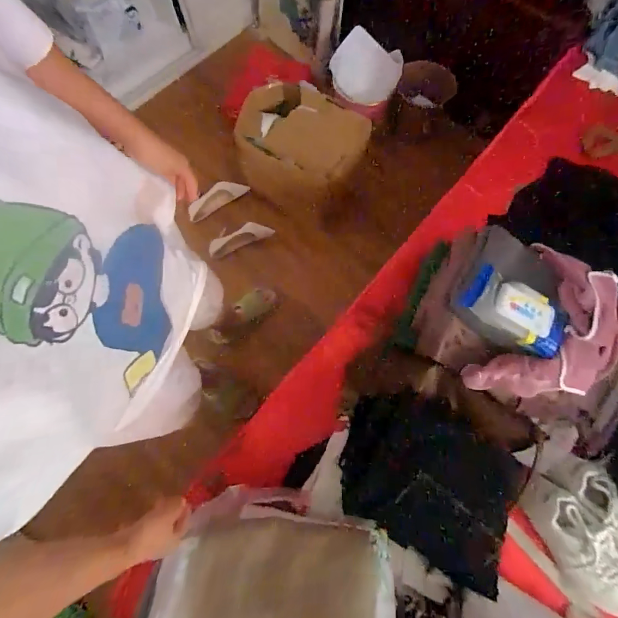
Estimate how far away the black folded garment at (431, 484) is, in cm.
73.1
